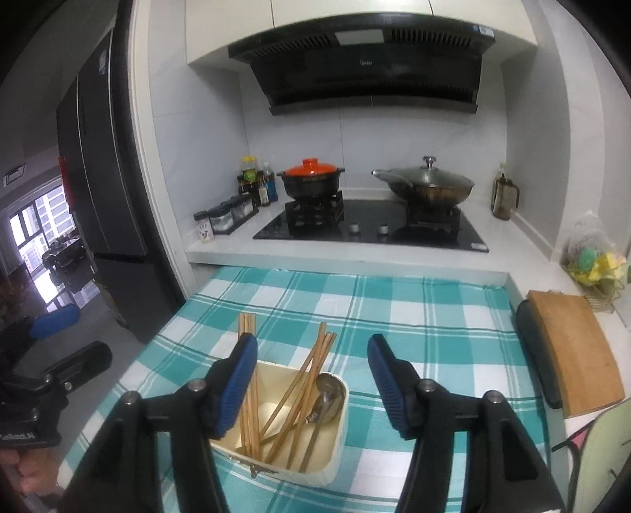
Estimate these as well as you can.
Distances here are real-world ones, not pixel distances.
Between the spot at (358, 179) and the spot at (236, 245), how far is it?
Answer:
640 millimeters
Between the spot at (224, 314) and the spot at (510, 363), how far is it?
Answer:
648 millimeters
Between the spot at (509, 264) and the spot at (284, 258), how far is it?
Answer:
643 millimeters
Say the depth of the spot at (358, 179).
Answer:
1048 millimeters
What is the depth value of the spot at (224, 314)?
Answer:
565 millimeters
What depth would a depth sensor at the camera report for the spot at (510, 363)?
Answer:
328 millimeters
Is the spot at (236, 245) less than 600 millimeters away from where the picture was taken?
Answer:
no
